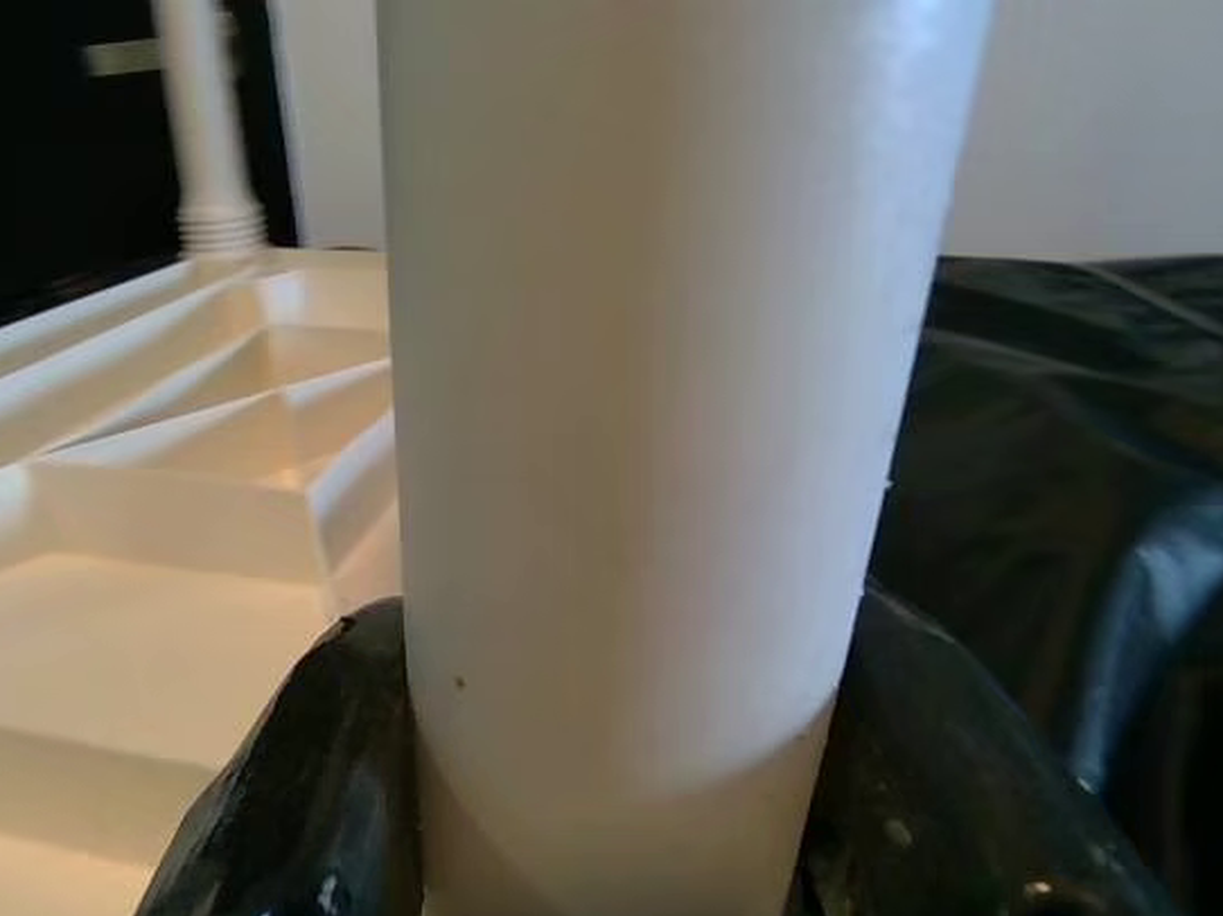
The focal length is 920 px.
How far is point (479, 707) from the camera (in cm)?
6.4
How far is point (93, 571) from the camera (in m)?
0.281
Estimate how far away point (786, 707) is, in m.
0.062
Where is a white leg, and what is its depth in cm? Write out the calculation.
Pixel: (222, 224)
Edges: (172, 131), (237, 123)
Span in the image = sqrt((237 - 172)**2 + (131 - 123)**2) = 65 px
Actual span ~ 3.8 cm
Depth = focal length * actual span / span in the image = 920 * 3.8 / 65 = 53.8 cm
